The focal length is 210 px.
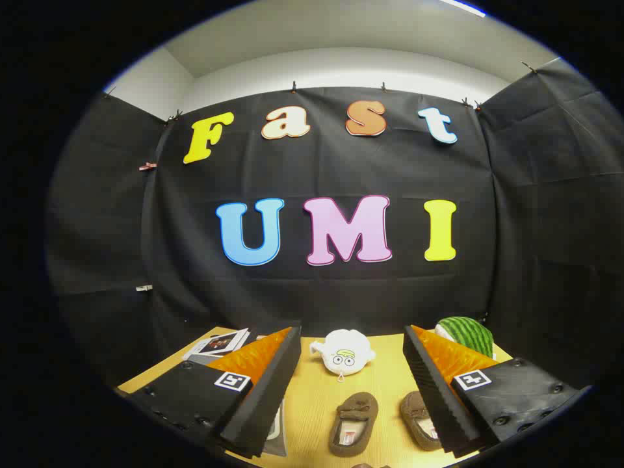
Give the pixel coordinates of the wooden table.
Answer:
[324,403]

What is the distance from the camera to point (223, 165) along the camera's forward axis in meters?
0.940

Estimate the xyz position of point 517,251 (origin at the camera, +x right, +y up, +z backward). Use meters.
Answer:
(0.925, -0.085, -0.637)

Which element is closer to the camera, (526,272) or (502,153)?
(526,272)

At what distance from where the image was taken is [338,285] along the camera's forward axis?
2.836 ft

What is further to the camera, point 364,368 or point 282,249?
point 282,249

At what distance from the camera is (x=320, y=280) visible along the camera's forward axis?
0.875 m

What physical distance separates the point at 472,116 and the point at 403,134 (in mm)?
540

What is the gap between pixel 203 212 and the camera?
0.953 meters

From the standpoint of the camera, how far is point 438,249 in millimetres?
816

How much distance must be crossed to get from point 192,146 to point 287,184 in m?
0.675

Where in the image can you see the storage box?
(277,430)

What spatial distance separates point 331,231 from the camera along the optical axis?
874mm

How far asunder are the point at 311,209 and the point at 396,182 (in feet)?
1.288

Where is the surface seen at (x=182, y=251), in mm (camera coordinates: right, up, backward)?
(-680, -89, -955)

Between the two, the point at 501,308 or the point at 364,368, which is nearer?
the point at 364,368

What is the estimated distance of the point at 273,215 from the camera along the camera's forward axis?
90.6 centimetres

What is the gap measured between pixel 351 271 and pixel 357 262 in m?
0.049

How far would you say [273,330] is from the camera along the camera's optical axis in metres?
0.627
